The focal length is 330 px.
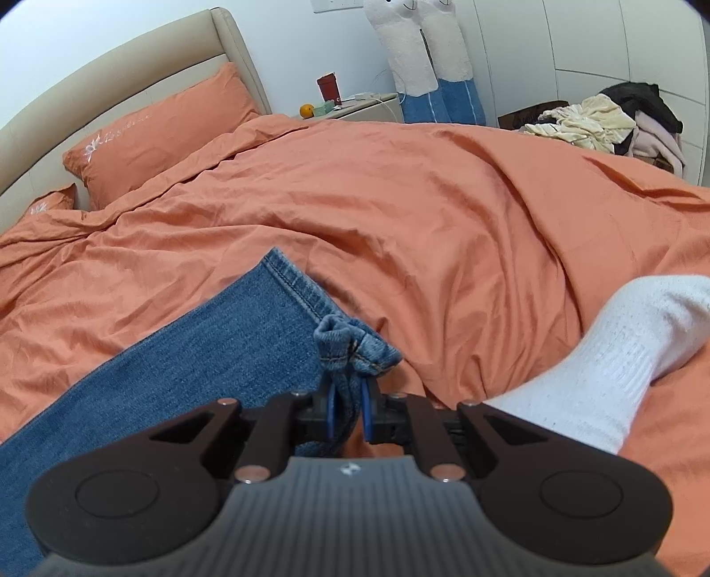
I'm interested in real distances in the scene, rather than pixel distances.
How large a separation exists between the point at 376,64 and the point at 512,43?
0.812 metres

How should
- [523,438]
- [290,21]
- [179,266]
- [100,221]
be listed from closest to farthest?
[523,438], [179,266], [100,221], [290,21]

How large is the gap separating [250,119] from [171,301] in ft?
2.948

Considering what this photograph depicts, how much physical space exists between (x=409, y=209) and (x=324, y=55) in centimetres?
157.0

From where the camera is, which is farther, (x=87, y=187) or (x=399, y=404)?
(x=87, y=187)

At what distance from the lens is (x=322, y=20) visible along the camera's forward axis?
125.0 cm

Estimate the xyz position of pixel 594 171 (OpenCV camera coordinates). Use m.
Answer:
(0.280, -0.148, 0.284)

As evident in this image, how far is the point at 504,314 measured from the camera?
0.664 feet

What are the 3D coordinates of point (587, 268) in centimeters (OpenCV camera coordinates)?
(16.7, -2.3, 19.0)

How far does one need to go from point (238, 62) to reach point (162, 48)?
33.9 cm

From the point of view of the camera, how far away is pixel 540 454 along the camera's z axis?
0.190ft

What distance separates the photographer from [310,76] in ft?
4.399

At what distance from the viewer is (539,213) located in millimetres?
234

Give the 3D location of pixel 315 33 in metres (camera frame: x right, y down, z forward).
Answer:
(-0.177, -1.340, 1.261)

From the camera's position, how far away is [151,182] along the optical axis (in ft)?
2.463

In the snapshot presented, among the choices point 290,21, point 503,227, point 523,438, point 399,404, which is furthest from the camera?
point 290,21

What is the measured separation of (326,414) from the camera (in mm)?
94

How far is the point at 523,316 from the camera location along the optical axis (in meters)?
0.197

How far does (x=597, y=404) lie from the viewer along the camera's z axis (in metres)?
0.116

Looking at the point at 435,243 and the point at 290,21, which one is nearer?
the point at 435,243

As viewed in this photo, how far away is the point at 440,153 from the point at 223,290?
0.958 ft

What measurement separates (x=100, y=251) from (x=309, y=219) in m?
0.497

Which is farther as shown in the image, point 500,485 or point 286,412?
point 286,412
